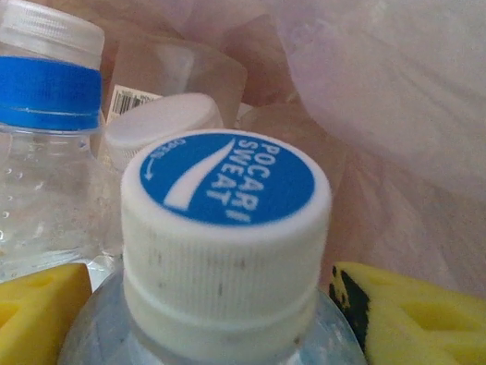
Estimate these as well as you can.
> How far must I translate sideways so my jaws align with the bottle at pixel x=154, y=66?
Left: 23 millimetres.
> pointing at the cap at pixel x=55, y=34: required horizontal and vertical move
Left: 57 millimetres, up: 50 millimetres.
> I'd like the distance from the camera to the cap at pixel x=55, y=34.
135 millimetres.
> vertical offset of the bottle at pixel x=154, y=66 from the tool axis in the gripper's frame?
Up: 33 millimetres.
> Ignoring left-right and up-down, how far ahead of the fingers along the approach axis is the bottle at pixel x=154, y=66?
87 millimetres.
